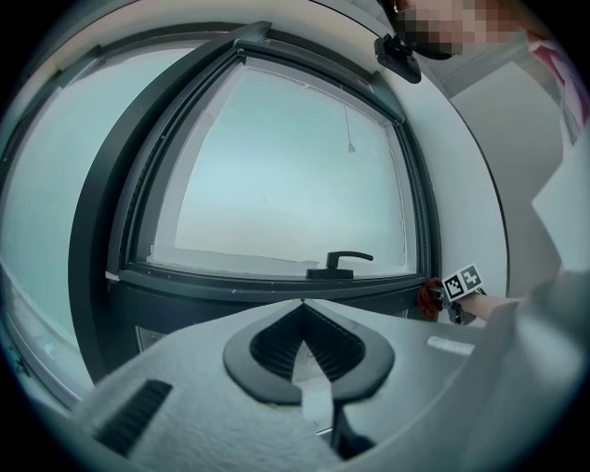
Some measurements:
[request] what is distance between the surface at (282, 186) and the surface at (229, 256)
(Unit: cm) No need to be exact.
[reply] 20 cm
[request] Distance from the surface at (295, 326) to the surface at (235, 222) in cm? No need to be exact.
[reply] 24 cm
[request] what depth is the surface at (349, 317) at
(Unit: cm) No need to be exact.
[reply] 8 cm
